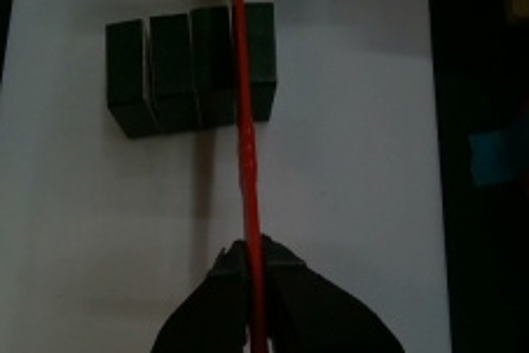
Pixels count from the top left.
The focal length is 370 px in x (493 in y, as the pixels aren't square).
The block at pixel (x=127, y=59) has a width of 2 cm.
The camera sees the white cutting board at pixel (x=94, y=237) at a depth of 21 cm.
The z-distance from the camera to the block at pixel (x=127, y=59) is 18 cm.
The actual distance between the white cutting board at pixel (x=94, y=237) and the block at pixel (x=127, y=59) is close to 8 cm.
